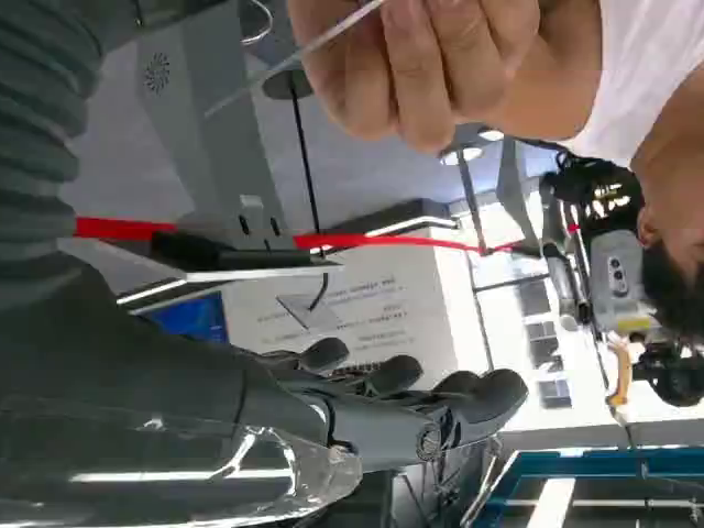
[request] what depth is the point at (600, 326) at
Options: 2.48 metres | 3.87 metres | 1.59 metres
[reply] 1.59 metres
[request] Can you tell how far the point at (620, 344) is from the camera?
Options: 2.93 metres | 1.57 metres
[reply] 1.57 metres
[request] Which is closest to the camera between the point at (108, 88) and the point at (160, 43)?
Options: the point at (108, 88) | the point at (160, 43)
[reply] the point at (160, 43)
